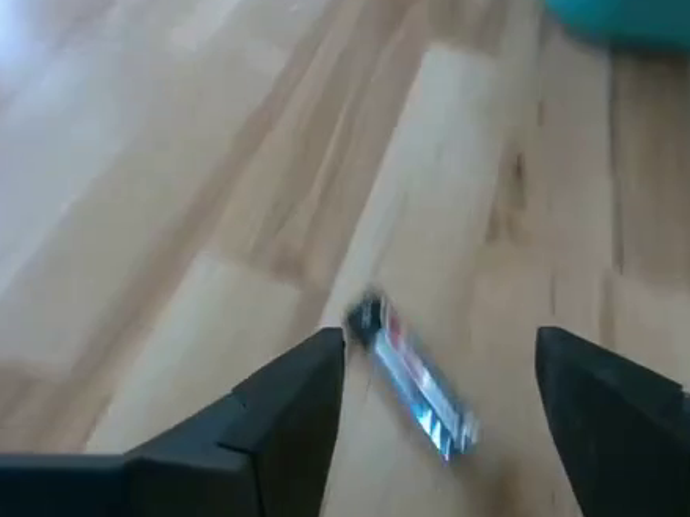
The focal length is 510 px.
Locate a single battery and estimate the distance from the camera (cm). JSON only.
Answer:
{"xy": [414, 381], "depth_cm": 14.6}

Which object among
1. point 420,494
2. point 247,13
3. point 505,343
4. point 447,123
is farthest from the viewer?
point 247,13

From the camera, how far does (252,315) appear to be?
0.154 metres

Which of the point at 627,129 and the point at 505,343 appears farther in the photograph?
the point at 627,129

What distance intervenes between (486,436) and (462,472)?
1.2 cm

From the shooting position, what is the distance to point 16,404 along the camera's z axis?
137 mm

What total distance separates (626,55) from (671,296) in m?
0.141

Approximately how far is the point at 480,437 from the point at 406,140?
0.114m

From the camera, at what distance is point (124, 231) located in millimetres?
167

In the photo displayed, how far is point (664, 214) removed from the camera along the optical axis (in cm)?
18.8

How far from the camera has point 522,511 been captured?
12.9 centimetres

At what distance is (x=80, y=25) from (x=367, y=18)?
120 mm

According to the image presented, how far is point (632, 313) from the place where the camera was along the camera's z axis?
16.3 centimetres

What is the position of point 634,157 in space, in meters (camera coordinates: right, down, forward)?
(0.123, -0.043, 0.204)

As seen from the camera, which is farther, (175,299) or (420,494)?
(175,299)

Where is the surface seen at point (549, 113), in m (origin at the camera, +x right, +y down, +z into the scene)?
(0.089, -0.063, 0.214)

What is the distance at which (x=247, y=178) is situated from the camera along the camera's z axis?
0.182 metres

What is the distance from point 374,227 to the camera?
0.572 feet
